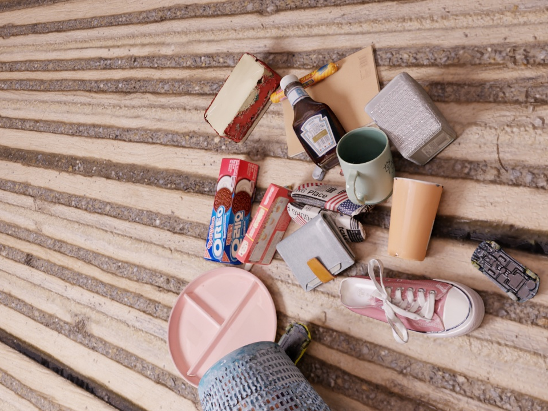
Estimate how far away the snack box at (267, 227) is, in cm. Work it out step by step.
Edges: (287, 187), (247, 270)
True span ~ 17.0 cm
Apparent span = sqrt((287 - 247)**2 + (270 - 187)**2) = 92 px
Focal length ~ 520 px
Depth = focal length * true span / apparent span = 520 * 17.0 / 92 = 96.1 cm
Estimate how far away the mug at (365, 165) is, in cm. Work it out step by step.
Edges: (365, 126), (365, 204)
True span ~ 12.5 cm
Apparent span = 204 - 126 = 78 px
Depth = focal length * true span / apparent span = 520 * 12.5 / 78 = 83.3 cm
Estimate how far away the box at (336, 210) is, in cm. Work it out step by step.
Edges: (287, 206), (365, 232)
True span ~ 14.5 cm
Apparent span = sqrt((365 - 287)**2 + (232 - 206)**2) = 82 px
Depth = focal length * true span / apparent span = 520 * 14.5 / 82 = 92.0 cm
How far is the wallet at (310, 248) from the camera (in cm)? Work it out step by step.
Edges: (289, 269), (341, 234)
True span ~ 10.7 cm
Apparent span = sqrt((341 - 289)**2 + (269 - 234)**2) = 63 px
Depth = focal length * true span / apparent span = 520 * 10.7 / 63 = 88.3 cm
